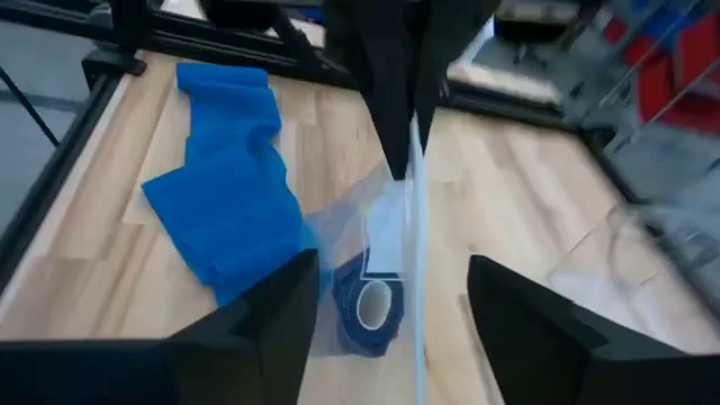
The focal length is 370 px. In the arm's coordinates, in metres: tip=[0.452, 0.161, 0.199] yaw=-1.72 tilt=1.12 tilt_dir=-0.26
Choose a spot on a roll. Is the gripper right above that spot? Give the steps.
Roll: pixel (368, 297)
Spot straight below the gripper: below the picture
Error right in the picture ≈ 0.006 m
Error up in the picture ≈ 0.021 m
Picture right, in the arm's axes = (cos(yaw), sin(yaw)) = (cos(-1.72), sin(-1.72)) = (-0.149, -0.989)
Picture up, in the arm's axes = (-sin(yaw), cos(yaw)) = (0.989, -0.149)
Move = error right × picture right + error up × picture up = 0.006 × (-0.149, -0.989) + 0.021 × (0.989, -0.149) = (0.020, -0.009) m
Goal = tip + move = (0.452, 0.161) + (0.020, -0.009) = (0.472, 0.152) m
Distance to move = √(0.020² + (-0.009)²) = 0.022 m
Lined up (within 0.02 m)? 0.022 ≥ 0.02, so no
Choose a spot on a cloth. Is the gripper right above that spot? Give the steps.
Cloth: pixel (223, 203)
Spot straight below the gripper: below the picture
Error right in the picture ≈ -0.100 m
Error up in the picture ≈ 0.169 m
Picture right, in the arm's axes = (cos(yaw), sin(yaw)) = (cos(-1.72), sin(-1.72)) = (-0.149, -0.989)
Picture up, in the arm's axes = (-sin(yaw), cos(yaw)) = (0.989, -0.149)
Move = error right × picture right + error up × picture up = -0.100 × (-0.149, -0.989) + 0.169 × (0.989, -0.149) = (0.182, 0.074) m
Goal = tip + move = (0.452, 0.161) + (0.182, 0.074) = (0.634, 0.235) m
Distance to move = √(0.182² + 0.074²) = 0.196 m
Lined up (within 0.02 m)? 0.196 ≥ 0.02, so no
